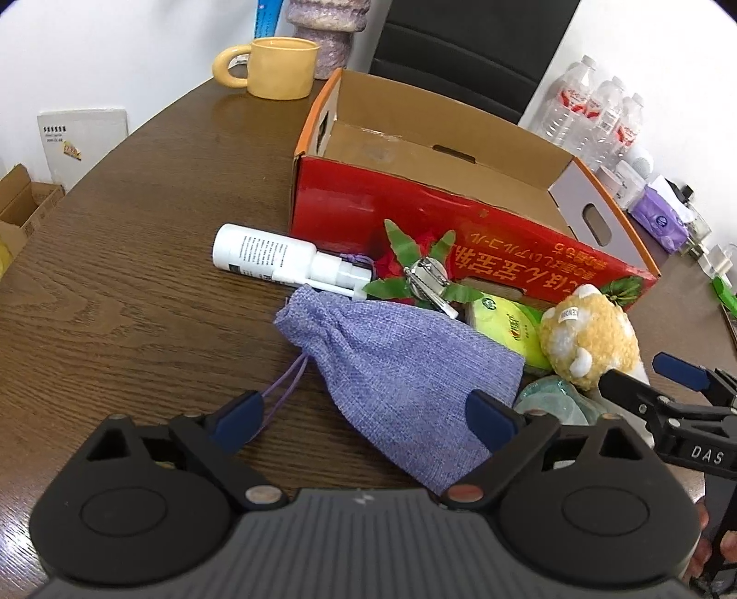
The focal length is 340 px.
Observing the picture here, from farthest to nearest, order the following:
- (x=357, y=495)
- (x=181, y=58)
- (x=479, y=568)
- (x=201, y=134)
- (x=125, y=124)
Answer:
(x=125, y=124) → (x=181, y=58) → (x=201, y=134) → (x=357, y=495) → (x=479, y=568)

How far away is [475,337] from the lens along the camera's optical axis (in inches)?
7.30

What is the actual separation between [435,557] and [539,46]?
583 millimetres

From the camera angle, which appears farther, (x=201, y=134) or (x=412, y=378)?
(x=201, y=134)

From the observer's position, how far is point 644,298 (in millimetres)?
345

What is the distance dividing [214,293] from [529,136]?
40.0 centimetres

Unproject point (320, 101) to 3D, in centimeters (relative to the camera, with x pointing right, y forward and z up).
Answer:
(-3.5, 22.9, 16.0)

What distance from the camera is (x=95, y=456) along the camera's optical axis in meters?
0.064

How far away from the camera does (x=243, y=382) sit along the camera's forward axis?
17.2cm

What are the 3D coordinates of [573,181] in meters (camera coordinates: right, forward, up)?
(0.274, 0.373, 0.169)

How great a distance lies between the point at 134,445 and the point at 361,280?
15.1 centimetres

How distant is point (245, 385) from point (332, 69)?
1.721 ft

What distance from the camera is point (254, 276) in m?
0.199

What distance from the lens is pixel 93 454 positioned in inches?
2.52

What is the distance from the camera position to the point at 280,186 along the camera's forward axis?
0.273 meters

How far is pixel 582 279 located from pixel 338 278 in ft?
0.655

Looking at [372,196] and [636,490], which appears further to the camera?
[372,196]

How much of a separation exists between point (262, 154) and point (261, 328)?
0.197m

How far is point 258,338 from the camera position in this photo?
18.9cm

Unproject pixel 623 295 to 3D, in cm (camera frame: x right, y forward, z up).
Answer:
(24.0, 25.5, 1.3)

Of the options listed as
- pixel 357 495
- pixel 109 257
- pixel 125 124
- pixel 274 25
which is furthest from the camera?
pixel 125 124

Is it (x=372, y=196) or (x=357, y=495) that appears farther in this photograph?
(x=372, y=196)

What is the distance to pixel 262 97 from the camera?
382mm
